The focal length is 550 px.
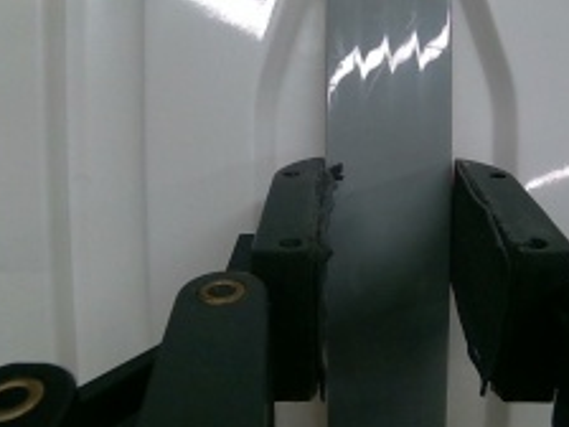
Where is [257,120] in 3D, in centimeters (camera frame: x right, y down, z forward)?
(-0.6, -2.3, 13.6)

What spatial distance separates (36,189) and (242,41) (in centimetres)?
6.0

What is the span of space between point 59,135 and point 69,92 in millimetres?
12

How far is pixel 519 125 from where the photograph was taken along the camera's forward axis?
0.13 meters

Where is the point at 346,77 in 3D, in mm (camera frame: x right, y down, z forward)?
(14, -30, 119)

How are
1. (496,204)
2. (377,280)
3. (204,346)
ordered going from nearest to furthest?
1. (204,346)
2. (496,204)
3. (377,280)

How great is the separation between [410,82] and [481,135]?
1.16 inches

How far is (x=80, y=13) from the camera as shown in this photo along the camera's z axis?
144 millimetres

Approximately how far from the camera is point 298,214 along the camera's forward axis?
8.6cm

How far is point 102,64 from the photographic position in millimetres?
145

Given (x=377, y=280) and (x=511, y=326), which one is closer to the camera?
(x=511, y=326)

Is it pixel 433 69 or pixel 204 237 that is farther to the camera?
pixel 204 237

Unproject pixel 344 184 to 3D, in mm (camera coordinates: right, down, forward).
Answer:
(13, -6, 116)

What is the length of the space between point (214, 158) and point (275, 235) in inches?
2.41

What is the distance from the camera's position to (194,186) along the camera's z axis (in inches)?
5.47

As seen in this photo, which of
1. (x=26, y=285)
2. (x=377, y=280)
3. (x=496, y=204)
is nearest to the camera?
(x=496, y=204)

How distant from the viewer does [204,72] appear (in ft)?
0.45

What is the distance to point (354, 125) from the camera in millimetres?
117

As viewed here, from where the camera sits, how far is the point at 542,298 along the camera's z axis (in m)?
0.07

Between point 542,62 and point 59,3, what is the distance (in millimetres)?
122

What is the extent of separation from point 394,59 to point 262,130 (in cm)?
3.7

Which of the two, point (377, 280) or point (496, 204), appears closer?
point (496, 204)

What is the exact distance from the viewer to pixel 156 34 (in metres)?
0.14
